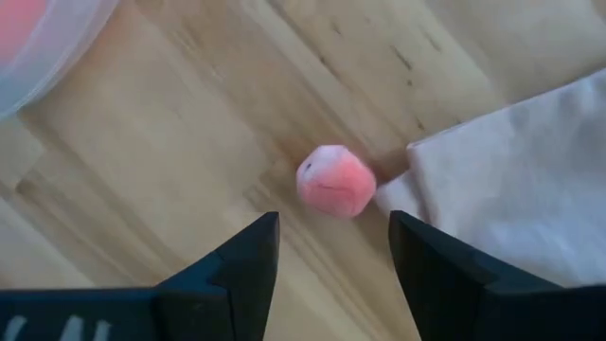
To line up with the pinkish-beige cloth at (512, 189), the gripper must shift right.
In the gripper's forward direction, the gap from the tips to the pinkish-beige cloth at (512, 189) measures 2.7 centimetres.
